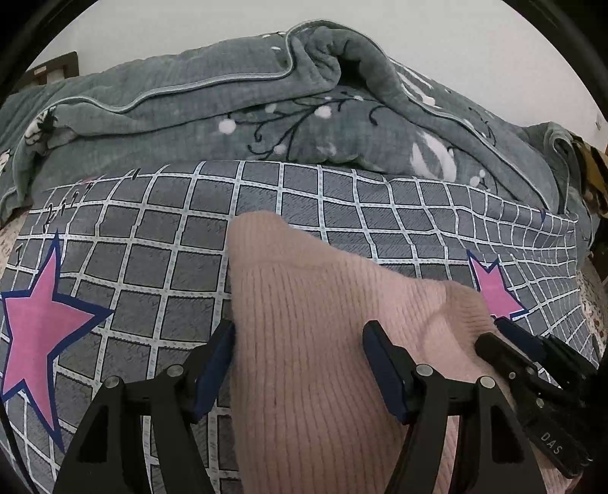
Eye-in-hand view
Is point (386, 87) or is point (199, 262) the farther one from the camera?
point (386, 87)
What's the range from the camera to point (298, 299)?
11.7 centimetres
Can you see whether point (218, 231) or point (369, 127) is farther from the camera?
point (369, 127)
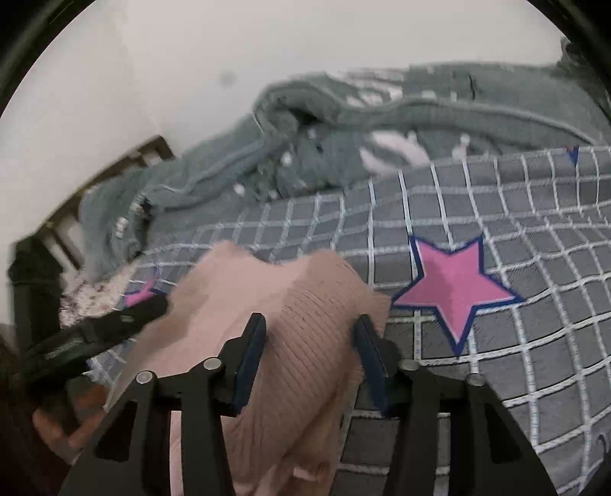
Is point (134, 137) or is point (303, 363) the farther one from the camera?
point (134, 137)
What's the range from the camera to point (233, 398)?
6.4 centimetres
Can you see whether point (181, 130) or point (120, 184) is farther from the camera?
point (181, 130)
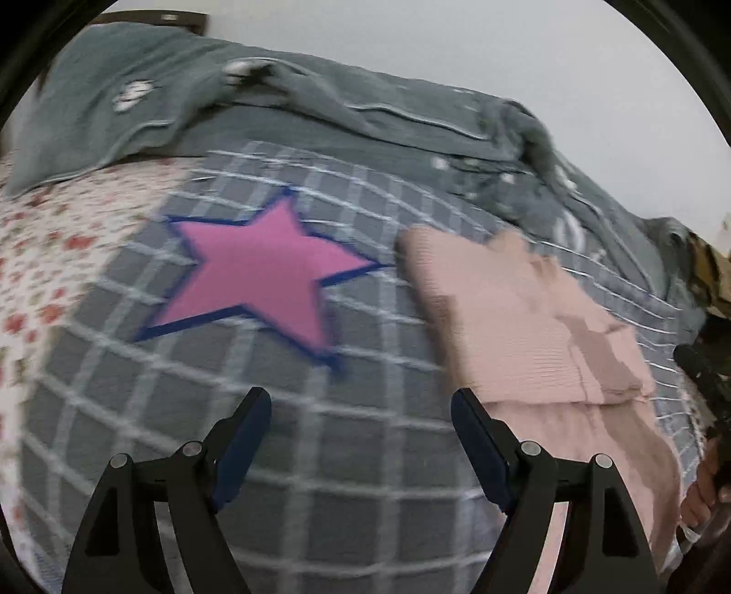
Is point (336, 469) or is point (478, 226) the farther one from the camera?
point (478, 226)
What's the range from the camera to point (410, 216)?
27.9 centimetres
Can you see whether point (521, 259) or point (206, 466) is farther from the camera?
point (521, 259)
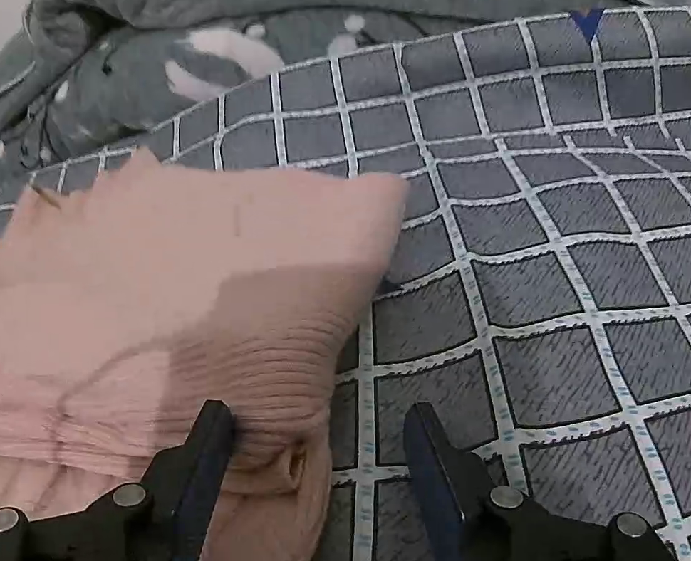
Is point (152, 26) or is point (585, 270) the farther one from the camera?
point (152, 26)
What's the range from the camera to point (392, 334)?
15.6 centimetres
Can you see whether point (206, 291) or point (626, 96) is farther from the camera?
point (626, 96)
